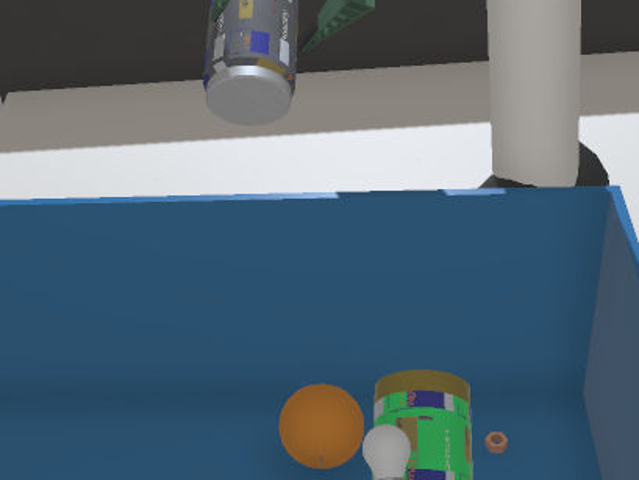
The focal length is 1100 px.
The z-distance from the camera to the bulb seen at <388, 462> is 69.6 centimetres.
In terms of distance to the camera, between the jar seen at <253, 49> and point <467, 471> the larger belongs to the jar seen at <253, 49>.
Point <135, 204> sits 86.9 centimetres from the camera.
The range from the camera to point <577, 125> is 91.8 centimetres.
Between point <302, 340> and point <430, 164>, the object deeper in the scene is point <430, 164>.
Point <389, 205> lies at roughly 86.3 centimetres from the camera.
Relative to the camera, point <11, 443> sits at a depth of 96.2 centimetres.
